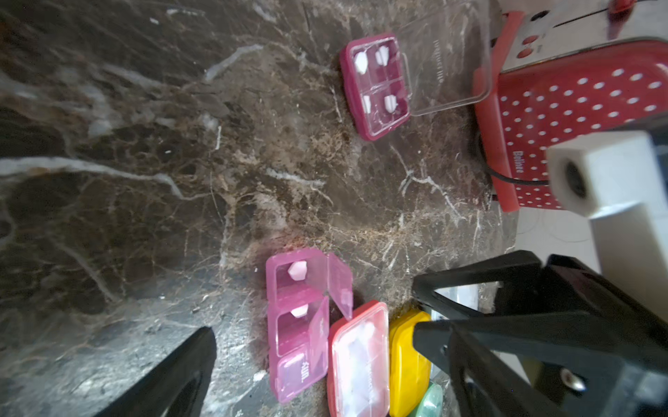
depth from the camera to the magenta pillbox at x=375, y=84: 19.7 cm
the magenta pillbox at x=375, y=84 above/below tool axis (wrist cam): up: 8.6 cm
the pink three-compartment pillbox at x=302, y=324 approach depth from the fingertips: 4.7 cm
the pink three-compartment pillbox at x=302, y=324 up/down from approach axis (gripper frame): down: 5.1 cm
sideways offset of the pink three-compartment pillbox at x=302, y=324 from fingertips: left: 1.9 cm
